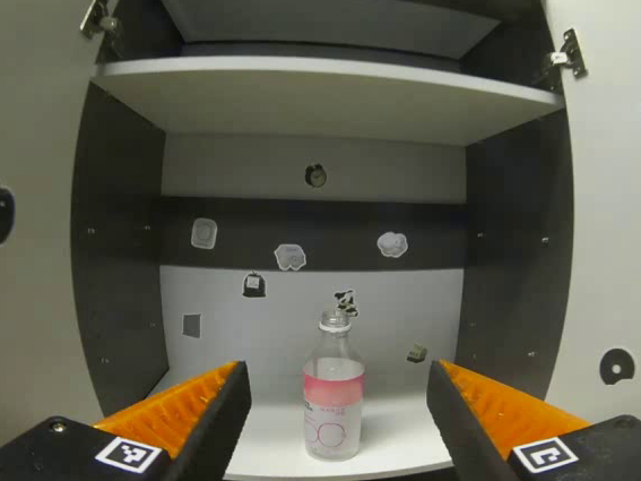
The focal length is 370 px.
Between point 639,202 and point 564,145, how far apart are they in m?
0.128

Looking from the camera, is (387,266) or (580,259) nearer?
(580,259)

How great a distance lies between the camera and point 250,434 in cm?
37.6

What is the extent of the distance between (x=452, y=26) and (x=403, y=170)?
10.64 inches

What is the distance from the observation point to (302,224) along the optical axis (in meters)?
0.533

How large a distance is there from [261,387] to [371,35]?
65.6cm

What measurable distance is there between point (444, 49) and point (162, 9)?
0.455m

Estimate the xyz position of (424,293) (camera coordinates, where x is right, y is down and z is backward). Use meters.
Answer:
(0.164, 0.098, -0.553)

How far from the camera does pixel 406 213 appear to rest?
0.541 metres

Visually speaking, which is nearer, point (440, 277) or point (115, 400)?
point (115, 400)

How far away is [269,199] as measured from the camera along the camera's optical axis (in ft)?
1.730

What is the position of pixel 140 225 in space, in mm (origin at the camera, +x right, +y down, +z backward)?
(-237, -17, -435)

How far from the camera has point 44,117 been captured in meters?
0.190

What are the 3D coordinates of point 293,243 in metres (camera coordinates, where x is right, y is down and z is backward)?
(-0.040, 0.006, -0.534)

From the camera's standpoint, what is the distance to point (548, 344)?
0.323 meters

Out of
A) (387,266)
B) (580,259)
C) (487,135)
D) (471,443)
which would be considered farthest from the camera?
(387,266)

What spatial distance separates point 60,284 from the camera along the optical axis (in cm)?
23.1

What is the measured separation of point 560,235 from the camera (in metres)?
0.319

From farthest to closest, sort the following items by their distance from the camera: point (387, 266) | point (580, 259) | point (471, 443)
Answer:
1. point (387, 266)
2. point (580, 259)
3. point (471, 443)

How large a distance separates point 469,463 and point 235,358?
20.28 inches

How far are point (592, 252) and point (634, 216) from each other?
63 millimetres

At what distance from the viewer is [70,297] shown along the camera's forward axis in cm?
24.6

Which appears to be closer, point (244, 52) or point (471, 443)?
point (471, 443)
